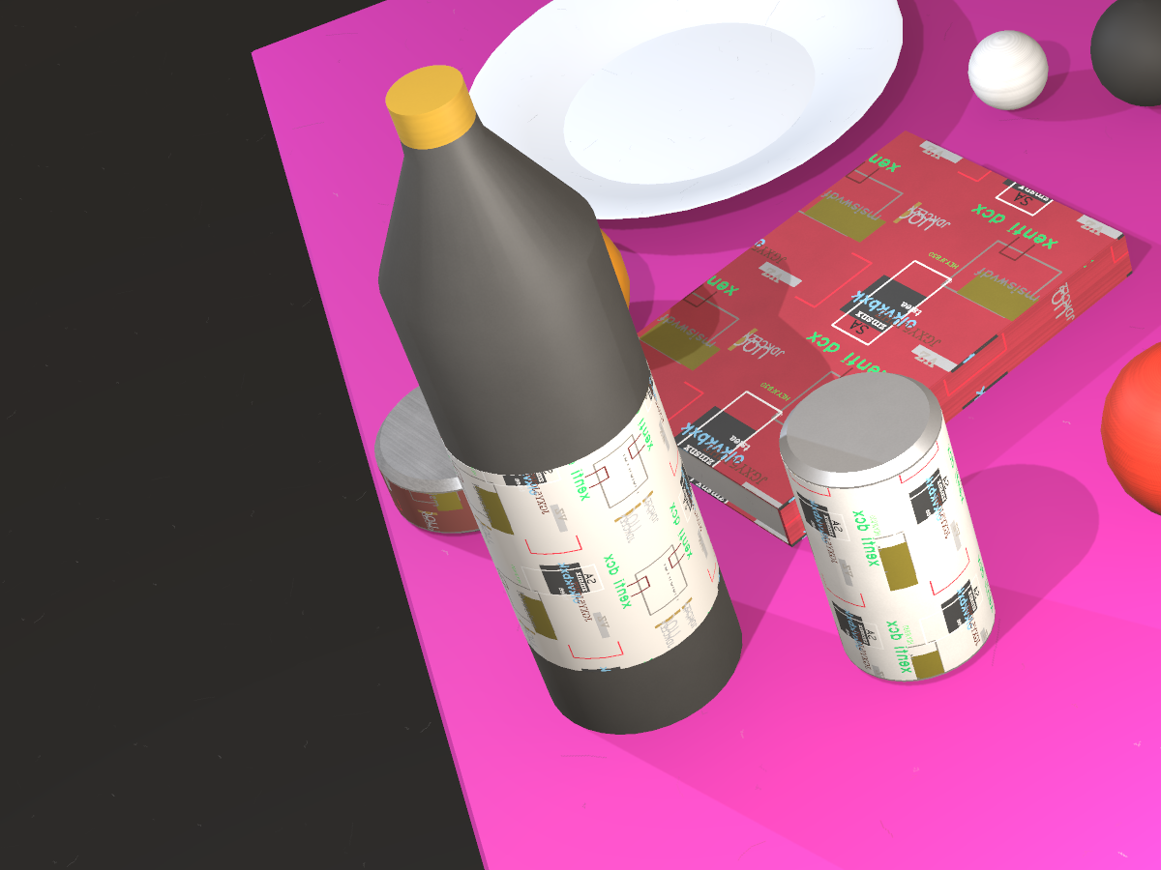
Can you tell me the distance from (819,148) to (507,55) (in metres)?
0.225

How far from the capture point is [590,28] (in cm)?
165.1

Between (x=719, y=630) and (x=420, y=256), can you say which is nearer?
(x=420, y=256)

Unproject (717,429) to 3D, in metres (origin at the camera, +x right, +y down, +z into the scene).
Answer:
(0.062, -0.002, 1.359)

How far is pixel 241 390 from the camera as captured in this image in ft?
10.202

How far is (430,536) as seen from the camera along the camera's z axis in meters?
1.397

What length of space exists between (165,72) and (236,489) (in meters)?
0.810

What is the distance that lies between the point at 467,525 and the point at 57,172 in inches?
87.96

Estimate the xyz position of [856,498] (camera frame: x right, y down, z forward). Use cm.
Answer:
(10.8, 2.5, 117.2)

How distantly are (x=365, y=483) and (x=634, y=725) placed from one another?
5.565ft

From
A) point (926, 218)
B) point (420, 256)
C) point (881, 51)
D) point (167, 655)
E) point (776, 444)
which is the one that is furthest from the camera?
point (167, 655)

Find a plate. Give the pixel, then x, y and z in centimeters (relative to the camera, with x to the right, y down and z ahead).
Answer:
(684, 93), at (5.5, -18.2, 159.6)

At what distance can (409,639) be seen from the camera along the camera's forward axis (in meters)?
2.761

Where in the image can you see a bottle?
(551, 420)

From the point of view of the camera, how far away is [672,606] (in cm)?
123.1

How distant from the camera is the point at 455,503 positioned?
1374 mm

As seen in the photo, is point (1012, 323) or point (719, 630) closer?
point (719, 630)

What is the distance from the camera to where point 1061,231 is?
1.394 meters

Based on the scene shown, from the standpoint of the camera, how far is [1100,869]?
114.8 centimetres
